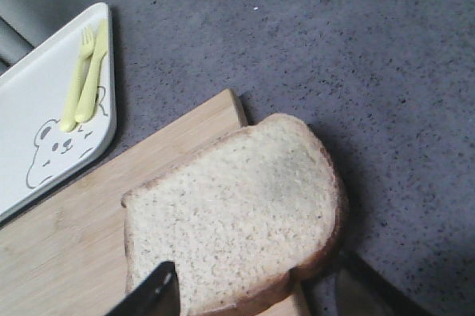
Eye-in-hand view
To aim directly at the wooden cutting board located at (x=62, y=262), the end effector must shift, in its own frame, down.
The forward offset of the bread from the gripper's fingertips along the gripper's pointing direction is 9.4cm.
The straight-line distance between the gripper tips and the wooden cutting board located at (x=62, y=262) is 23.6cm.
